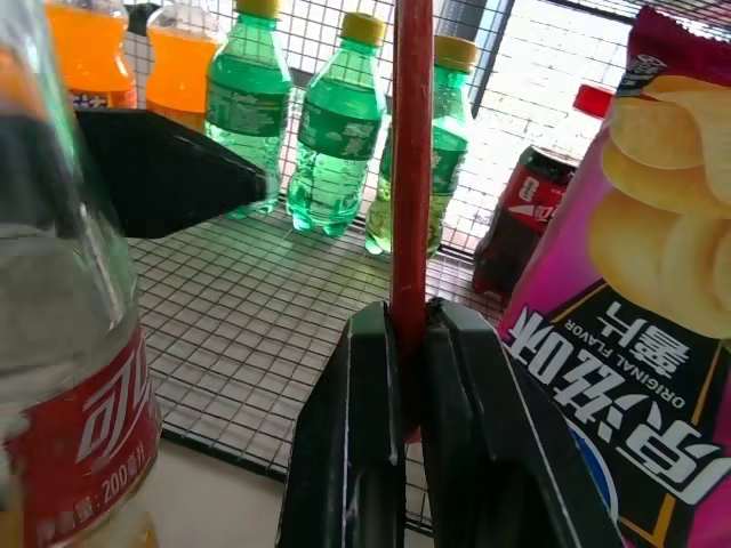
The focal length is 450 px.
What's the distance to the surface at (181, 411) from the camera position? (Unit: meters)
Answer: 0.198
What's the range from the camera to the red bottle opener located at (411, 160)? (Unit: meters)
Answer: 0.076
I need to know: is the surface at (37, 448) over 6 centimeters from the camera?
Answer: yes
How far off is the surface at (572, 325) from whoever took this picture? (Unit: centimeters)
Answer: 15.3
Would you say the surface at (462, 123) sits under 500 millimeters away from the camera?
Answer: yes
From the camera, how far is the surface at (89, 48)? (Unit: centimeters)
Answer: 33.7
